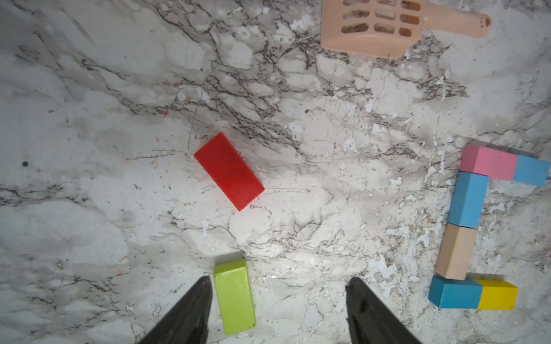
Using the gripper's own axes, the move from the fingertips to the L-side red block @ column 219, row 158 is 50 millimeters left, 26 millimeters up and 89 millimeters forward.
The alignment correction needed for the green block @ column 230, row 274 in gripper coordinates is 44 millimeters left and 67 millimeters down.
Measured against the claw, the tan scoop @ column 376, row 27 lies right.
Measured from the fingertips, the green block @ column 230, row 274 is 98 millimeters away.
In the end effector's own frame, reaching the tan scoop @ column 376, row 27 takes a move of 88 millimeters right, 121 millimeters up and 149 millimeters forward.
